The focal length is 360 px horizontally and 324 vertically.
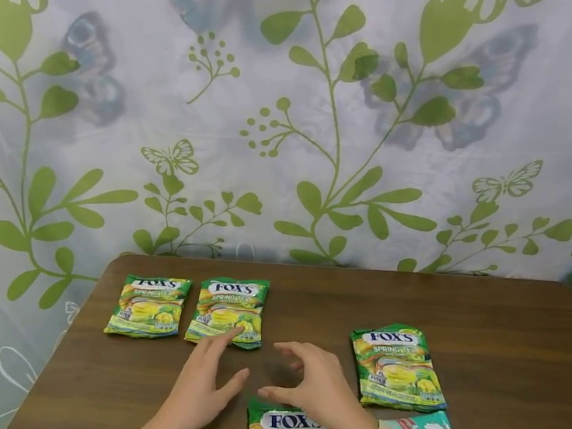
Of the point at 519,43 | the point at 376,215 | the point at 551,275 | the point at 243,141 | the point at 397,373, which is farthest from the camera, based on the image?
the point at 551,275

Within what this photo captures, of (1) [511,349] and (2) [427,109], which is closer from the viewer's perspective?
(2) [427,109]

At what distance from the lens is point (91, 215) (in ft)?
2.41

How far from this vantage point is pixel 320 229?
0.77 metres

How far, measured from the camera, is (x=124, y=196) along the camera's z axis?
0.75m

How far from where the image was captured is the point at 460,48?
0.51m

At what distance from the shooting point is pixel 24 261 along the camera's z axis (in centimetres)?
62.9

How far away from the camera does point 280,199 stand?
0.73 metres

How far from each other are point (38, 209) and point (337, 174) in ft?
1.79

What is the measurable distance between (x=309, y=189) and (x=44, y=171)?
1.560 feet

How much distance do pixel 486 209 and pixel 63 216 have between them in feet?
2.66

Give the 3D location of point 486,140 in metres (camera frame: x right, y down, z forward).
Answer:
(0.313, -0.127, 0.589)

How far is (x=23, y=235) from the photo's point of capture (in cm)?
62.6

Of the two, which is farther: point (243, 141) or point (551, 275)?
point (551, 275)

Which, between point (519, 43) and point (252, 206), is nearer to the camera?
point (519, 43)

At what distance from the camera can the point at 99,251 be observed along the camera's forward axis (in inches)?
31.30

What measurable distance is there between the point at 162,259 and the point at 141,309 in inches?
7.03

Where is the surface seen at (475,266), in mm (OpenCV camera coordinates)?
(418, 127, 809)

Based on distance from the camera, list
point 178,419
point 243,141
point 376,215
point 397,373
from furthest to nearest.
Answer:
point 376,215 > point 243,141 > point 397,373 > point 178,419

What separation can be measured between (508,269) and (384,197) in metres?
0.36

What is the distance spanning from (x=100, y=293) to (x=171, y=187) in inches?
10.78

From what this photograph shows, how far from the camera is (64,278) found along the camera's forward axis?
731 mm

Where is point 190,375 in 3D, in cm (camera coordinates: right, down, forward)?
(-12.3, 23.2, 45.7)
